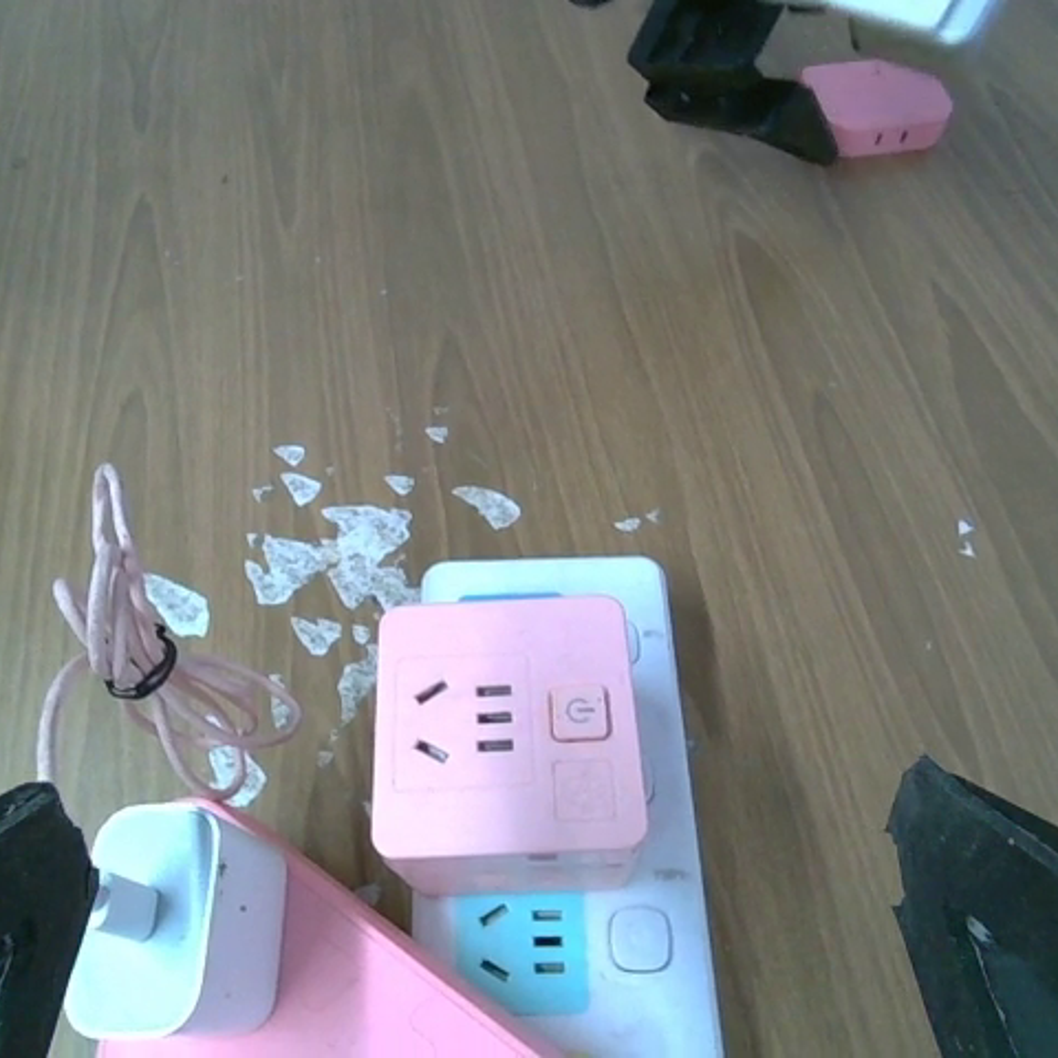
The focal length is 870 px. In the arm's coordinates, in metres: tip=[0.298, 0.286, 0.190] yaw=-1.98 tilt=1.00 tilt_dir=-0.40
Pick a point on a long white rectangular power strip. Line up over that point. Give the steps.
Long white rectangular power strip: pixel (607, 970)
Going straight down, the gripper lands at: (493, 956)
Offset right in the picture ≈ 0.030 m
Offset up in the picture ≈ -0.003 m
Picture right, in the arm's axes = (cos(yaw), sin(yaw)) = (cos(-1.98), sin(-1.98)) = (-0.398, -0.917)
Picture up, in the arm's axes = (-sin(yaw), cos(yaw)) = (0.917, -0.398)
Move = offset right × picture right + offset up × picture up = 0.030 × (-0.398, -0.917) + (-0.003) × (0.917, -0.398) = (-0.015, -0.026) m
Target = tip + move = (0.298, 0.286) + (-0.015, -0.026) = (0.283, 0.260) m
Distance to move = √((-0.015)² + (-0.026)²) = 0.030 m
Lined up to begin with (within 0.02 m)? 0.030 ≥ 0.02, so no
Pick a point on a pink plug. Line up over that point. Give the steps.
Pink plug: pixel (882, 109)
Going straight down, the gripper lands at: (493, 956)
Offset right in the picture ≈ 0.191 m
Offset up in the picture ≈ 0.367 m
Picture right, in the arm's axes = (cos(yaw), sin(yaw)) = (cos(-1.98), sin(-1.98)) = (-0.398, -0.917)
Picture up, in the arm's axes = (-sin(yaw), cos(yaw)) = (0.917, -0.398)
Move = offset right × picture right + offset up × picture up = 0.191 × (-0.398, -0.917) + 0.367 × (0.917, -0.398) = (0.261, -0.321) m
Target = tip + move = (0.298, 0.286) + (0.261, -0.321) = (0.559, -0.035) m
Distance to move = √(0.261² + (-0.321)²) = 0.414 m
Lined up to begin with (within 0.02 m)? 0.414 ≥ 0.02, so no
